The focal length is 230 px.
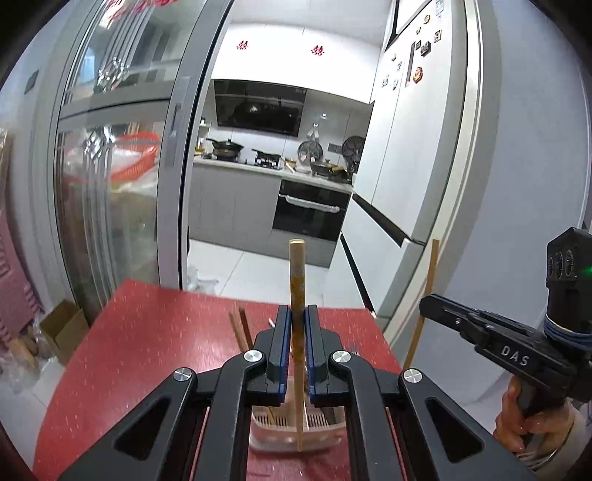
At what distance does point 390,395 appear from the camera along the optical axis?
0.062 m

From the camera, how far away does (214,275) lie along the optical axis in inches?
65.53

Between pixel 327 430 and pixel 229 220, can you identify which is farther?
pixel 229 220

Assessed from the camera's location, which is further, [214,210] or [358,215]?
[214,210]

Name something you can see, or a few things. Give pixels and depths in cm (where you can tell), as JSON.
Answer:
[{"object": "glass sliding door", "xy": [122, 185]}, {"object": "pale slotted utensil holder", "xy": [266, 440], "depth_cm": 22.9}, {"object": "red table", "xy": [148, 333], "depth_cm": 40.4}, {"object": "fridge wall", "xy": [426, 148], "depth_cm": 55.0}]

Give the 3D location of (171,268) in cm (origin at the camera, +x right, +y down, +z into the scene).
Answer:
(-34.8, 4.2, 55.7)

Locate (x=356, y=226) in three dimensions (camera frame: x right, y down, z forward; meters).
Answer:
(0.305, -0.142, 1.187)

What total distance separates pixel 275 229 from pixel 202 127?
1.404 m

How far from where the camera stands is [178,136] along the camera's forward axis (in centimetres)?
41.9

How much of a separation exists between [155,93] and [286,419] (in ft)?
2.414

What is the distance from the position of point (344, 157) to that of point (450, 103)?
187.7 centimetres

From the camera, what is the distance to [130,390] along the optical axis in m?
0.267

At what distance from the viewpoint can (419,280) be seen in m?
0.517

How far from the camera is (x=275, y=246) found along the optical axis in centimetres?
208.4

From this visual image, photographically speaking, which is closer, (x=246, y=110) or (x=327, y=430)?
(x=327, y=430)

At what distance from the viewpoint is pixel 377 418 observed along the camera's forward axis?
1.90 inches

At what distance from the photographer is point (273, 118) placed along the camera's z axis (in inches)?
79.86

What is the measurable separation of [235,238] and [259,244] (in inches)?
9.14
